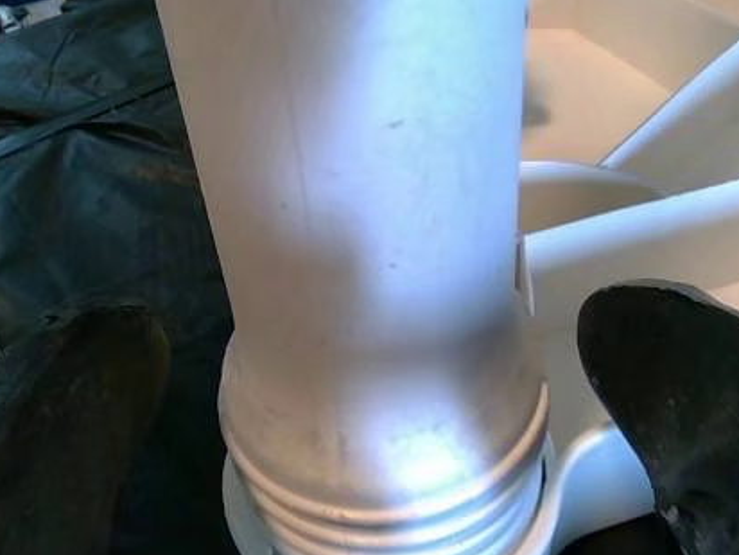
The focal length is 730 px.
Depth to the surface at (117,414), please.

About 84 mm

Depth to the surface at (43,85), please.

About 324 mm

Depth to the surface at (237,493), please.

About 109 mm

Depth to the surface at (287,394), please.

About 94 mm

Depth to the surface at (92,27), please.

About 365 mm

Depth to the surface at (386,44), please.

About 68 mm

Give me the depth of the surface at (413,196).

About 77 mm

